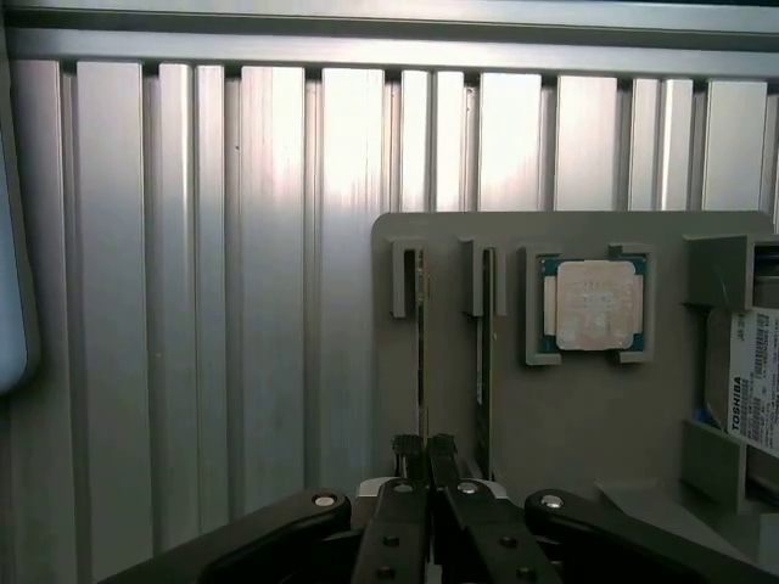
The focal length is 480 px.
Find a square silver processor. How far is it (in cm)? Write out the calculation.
Location: (593, 298)
Edges: (544, 305), (642, 305)
Size in pixels = 642 - 544 = 98 px
Real size: about 4.9 cm
Depth = focal length * real size / size in pixels = 480 * 4.9 / 98 = 24.0 cm
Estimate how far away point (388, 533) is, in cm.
8.6
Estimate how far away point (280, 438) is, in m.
0.25
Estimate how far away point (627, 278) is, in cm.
23.0
